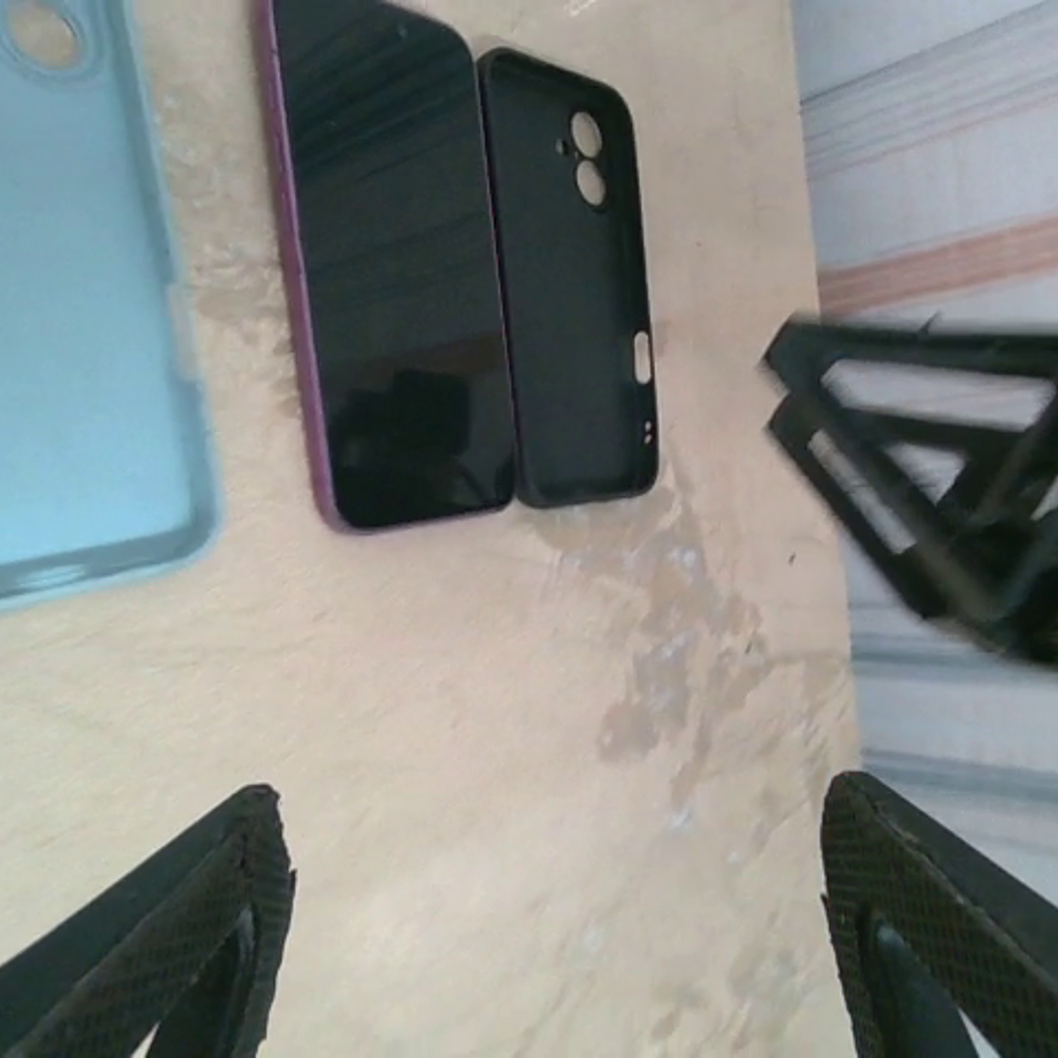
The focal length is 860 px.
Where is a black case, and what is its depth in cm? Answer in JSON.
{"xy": [571, 274], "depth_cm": 30.6}
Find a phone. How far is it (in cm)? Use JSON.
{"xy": [395, 287], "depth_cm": 24.0}
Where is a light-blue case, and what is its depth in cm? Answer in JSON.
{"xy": [12, 329], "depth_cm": 17.4}
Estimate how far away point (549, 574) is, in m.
0.29
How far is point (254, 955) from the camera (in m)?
0.09
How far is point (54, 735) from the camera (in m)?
0.18
